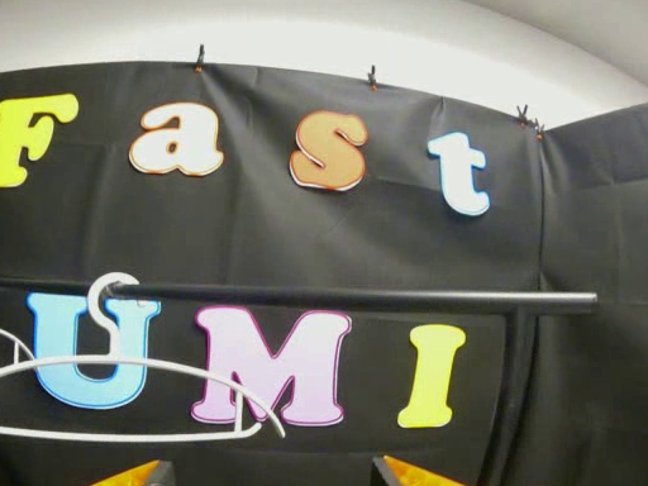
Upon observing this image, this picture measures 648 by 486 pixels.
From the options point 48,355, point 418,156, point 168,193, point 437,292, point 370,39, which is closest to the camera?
point 437,292

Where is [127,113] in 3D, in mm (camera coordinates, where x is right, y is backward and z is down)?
(-493, -916, -398)

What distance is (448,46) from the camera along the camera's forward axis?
1.821 m

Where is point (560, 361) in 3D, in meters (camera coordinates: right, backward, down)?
(0.668, -0.945, 0.343)

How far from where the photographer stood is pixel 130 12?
4.599 ft

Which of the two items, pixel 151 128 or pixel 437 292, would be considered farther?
pixel 151 128

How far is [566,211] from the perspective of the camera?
1.082 m

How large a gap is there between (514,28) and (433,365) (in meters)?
2.478

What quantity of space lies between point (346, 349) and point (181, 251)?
450 millimetres

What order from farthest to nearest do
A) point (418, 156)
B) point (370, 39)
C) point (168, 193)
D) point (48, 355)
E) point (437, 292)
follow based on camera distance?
point (370, 39)
point (418, 156)
point (168, 193)
point (48, 355)
point (437, 292)

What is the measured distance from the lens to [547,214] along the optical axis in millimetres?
1136

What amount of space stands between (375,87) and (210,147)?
0.561m

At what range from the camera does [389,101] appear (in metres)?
1.158

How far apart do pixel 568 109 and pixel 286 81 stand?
1.810m

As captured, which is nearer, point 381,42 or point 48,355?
point 48,355

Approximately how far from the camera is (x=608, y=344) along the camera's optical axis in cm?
84.7

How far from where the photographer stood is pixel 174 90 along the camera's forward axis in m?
0.975

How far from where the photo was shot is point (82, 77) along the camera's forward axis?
2.975ft

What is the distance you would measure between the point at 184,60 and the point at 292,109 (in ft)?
1.267

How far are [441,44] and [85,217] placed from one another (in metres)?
1.880

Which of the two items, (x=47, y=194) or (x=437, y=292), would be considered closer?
(x=437, y=292)

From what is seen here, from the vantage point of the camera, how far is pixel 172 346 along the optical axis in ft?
2.583

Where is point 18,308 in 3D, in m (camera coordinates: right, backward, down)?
(-0.678, -0.707, 0.149)
